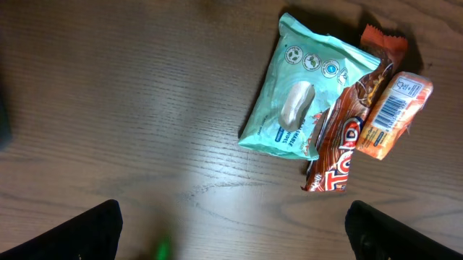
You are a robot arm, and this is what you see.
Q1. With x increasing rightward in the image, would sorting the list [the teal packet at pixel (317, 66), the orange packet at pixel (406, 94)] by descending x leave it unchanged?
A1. no

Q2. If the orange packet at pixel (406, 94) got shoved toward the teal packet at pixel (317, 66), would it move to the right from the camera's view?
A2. no

